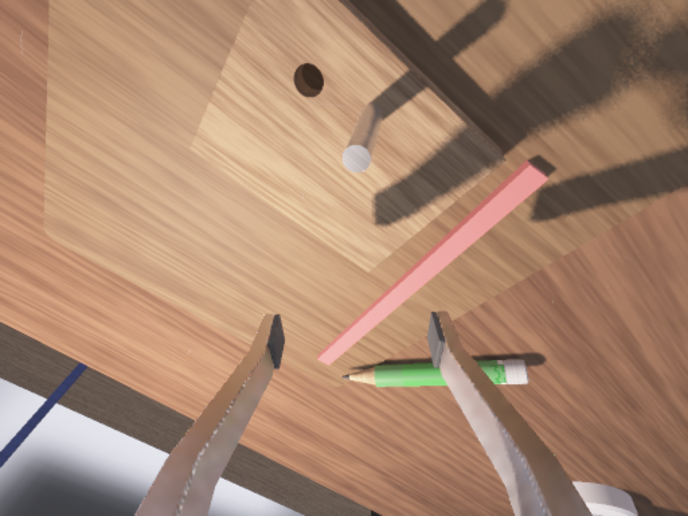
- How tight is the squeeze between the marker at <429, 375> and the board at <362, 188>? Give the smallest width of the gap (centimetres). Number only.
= 10
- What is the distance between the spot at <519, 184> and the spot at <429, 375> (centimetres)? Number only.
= 15
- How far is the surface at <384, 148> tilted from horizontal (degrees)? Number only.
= 0
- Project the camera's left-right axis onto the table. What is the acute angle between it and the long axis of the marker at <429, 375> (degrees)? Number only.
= 20
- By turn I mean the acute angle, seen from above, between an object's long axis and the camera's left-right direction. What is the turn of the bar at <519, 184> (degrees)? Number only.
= 60
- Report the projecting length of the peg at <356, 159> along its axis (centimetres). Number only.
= 4
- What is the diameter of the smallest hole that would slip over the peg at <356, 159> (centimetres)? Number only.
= 1
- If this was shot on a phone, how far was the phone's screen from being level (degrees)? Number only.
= 41
